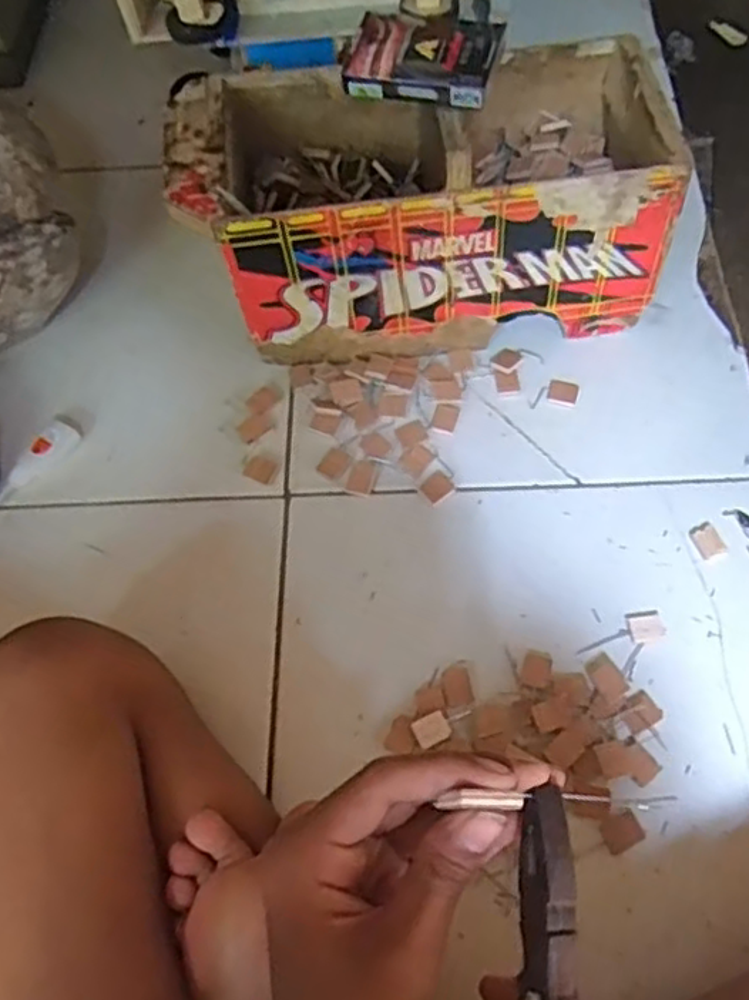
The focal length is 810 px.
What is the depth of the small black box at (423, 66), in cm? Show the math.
Edges: (346, 50), (494, 66)
Actual size ≈ 9.8 cm
Size in the image = sqrt((494 - 346)^2 + (66 - 50)^2) = 149 px
Distance from the camera = focal length * actual size / size in the image = 810 * 9.8 / 149 = 53.3 cm
